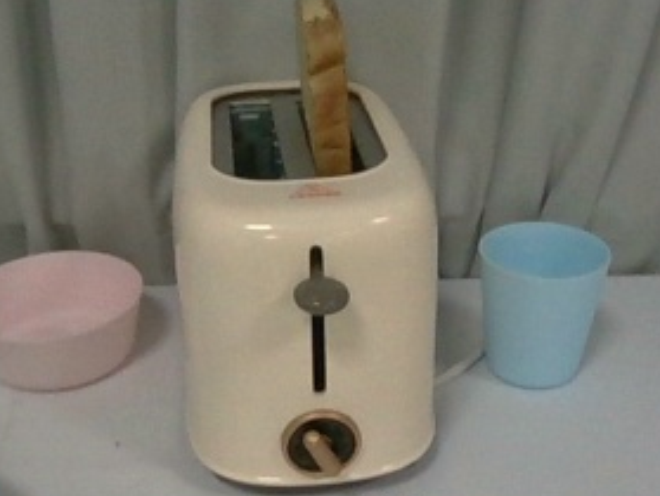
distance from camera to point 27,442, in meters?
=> roughly 0.538 m
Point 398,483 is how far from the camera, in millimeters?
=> roughly 510 mm
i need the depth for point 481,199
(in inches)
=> roughly 26.6 in
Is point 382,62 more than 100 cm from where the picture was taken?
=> no
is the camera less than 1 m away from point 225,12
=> yes
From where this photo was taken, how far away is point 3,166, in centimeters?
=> roughly 65.1 cm
